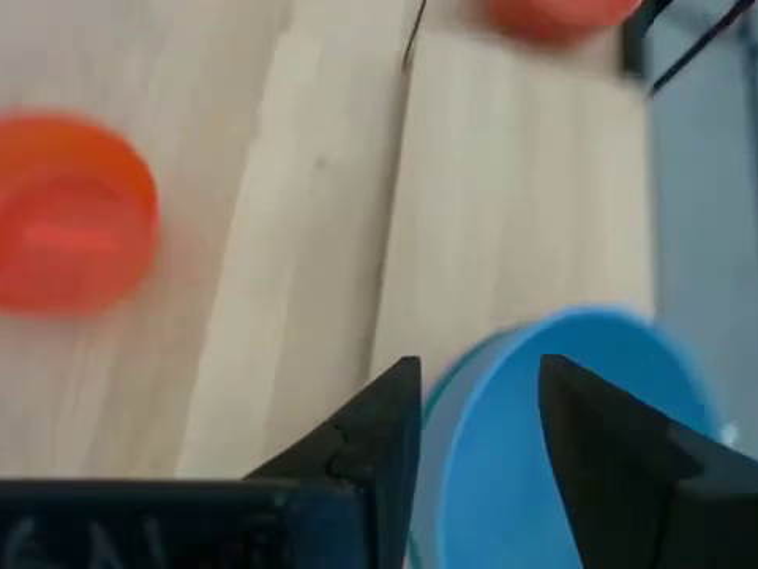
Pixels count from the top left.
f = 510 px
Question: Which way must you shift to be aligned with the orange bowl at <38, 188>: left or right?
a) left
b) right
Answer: a

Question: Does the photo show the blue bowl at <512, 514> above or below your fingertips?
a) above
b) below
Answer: b

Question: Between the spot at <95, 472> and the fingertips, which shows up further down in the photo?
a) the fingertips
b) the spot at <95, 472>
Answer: b

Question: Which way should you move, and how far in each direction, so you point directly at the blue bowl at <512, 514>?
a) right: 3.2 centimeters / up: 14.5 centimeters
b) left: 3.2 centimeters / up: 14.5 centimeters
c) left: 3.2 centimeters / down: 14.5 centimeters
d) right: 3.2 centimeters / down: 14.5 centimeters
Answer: d

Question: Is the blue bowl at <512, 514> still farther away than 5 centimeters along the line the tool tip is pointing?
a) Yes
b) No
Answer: a

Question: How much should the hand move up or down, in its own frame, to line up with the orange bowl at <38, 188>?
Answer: up: 0.4 centimeters

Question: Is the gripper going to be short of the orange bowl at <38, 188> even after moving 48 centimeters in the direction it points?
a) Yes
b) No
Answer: b

